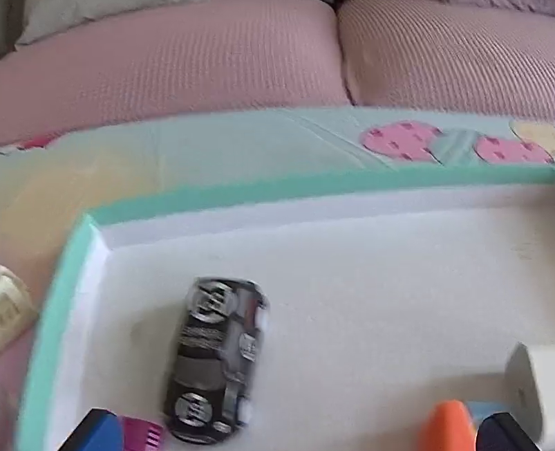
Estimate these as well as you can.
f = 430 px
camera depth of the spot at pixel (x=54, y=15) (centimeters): 67.5
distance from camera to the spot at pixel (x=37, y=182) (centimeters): 30.8
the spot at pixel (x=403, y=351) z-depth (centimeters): 17.2
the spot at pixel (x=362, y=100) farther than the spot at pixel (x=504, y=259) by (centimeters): 22.7
